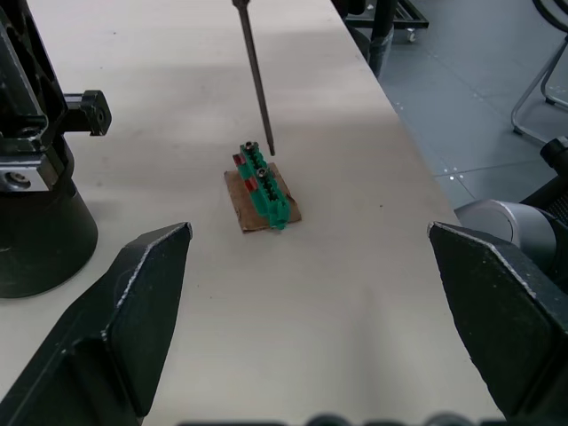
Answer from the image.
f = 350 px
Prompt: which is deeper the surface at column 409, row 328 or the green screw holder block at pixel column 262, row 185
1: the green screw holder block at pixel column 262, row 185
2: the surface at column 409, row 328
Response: 1: the green screw holder block at pixel column 262, row 185

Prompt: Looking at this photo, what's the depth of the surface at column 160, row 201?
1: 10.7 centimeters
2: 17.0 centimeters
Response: 2: 17.0 centimeters

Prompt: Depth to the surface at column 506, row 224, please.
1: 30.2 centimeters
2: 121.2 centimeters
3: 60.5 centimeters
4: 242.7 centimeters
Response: 1: 30.2 centimeters

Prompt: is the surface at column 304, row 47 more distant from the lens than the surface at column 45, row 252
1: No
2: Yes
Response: 2: Yes

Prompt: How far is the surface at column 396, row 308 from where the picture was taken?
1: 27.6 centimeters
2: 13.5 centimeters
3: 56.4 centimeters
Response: 2: 13.5 centimeters

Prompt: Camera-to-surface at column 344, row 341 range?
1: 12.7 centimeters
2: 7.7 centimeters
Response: 1: 12.7 centimeters

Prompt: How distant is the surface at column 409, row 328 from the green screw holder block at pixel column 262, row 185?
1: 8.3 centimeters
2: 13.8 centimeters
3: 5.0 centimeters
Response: 1: 8.3 centimeters

